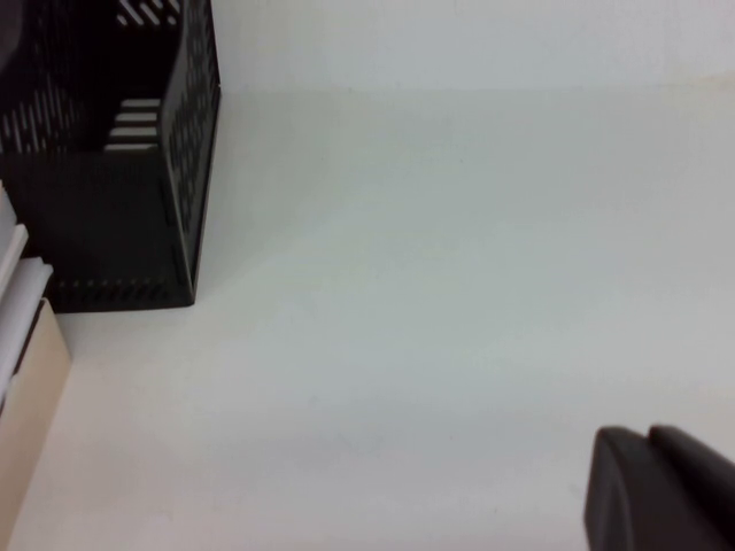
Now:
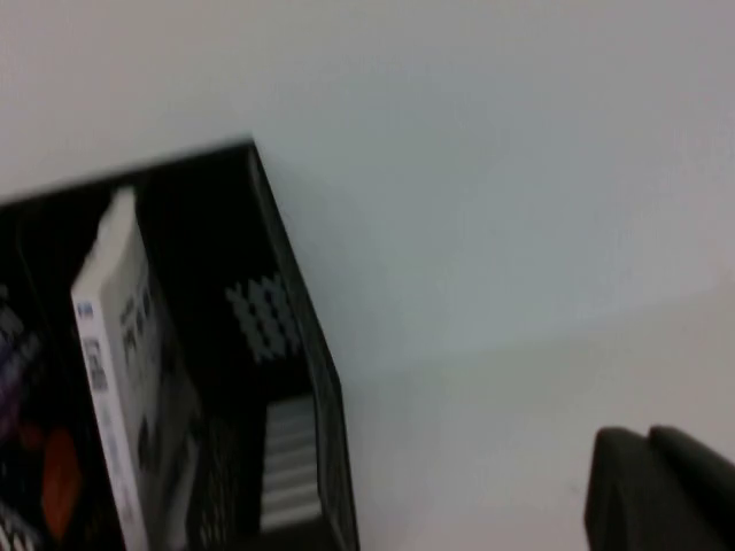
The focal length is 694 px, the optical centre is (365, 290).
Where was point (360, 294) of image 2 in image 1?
out of view
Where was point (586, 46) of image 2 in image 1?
out of view
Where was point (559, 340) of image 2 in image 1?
[478, 82]
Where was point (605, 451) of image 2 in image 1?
on the gripper
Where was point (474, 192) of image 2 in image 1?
out of view
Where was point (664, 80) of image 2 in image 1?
out of view
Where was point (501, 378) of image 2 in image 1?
[404, 103]
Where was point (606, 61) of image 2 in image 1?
out of view
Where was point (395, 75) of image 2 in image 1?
out of view
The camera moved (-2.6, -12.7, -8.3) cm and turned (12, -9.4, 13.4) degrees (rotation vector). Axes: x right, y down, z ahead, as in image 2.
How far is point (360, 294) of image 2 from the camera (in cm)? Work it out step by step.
In image 1: out of view, so can't triangulate
Depth by eye: about 62.3 cm
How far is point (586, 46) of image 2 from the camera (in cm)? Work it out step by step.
In image 1: out of view, so can't triangulate
Depth by eye: about 53.0 cm
